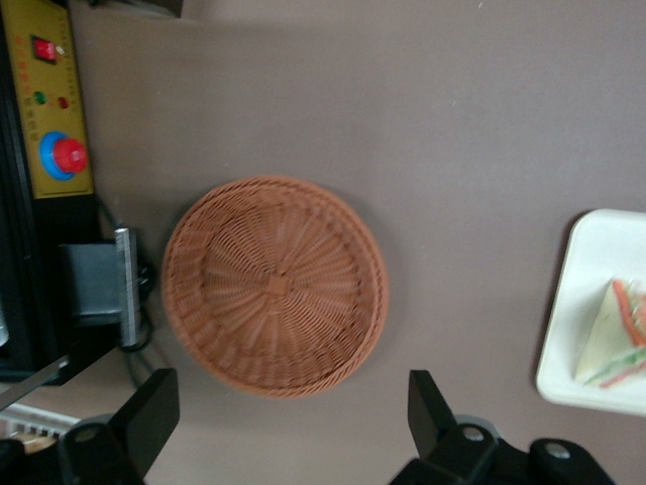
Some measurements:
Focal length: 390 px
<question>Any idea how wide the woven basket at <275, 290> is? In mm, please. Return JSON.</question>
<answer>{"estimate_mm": 288}</answer>
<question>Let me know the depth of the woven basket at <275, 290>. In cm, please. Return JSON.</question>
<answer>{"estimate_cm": 53.1}</answer>
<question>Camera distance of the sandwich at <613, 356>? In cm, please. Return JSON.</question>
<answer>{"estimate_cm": 45.7}</answer>
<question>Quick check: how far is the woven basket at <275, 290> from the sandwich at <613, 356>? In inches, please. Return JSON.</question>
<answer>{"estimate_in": 16.5}</answer>
